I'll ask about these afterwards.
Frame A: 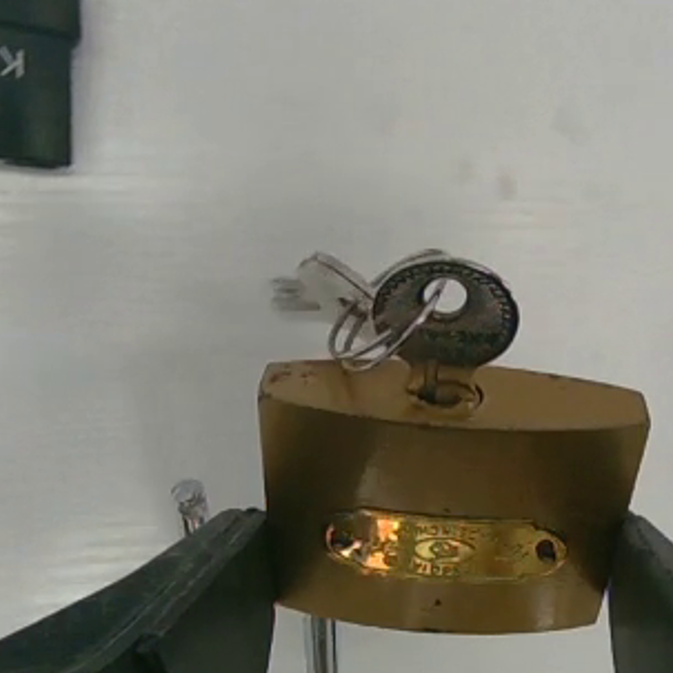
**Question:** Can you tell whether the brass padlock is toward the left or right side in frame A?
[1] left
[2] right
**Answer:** 2

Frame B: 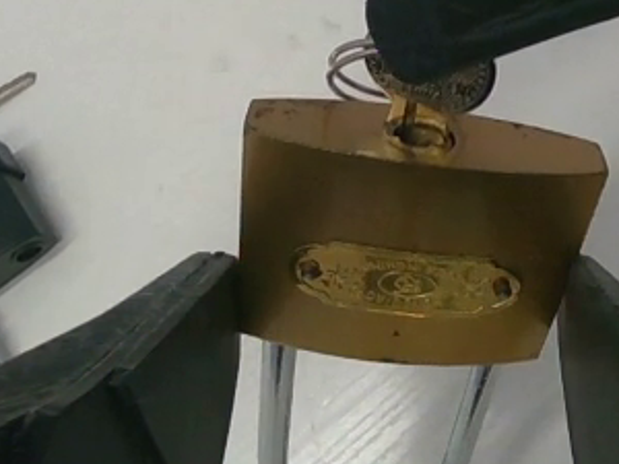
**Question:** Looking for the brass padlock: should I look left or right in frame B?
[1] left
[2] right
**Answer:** 2

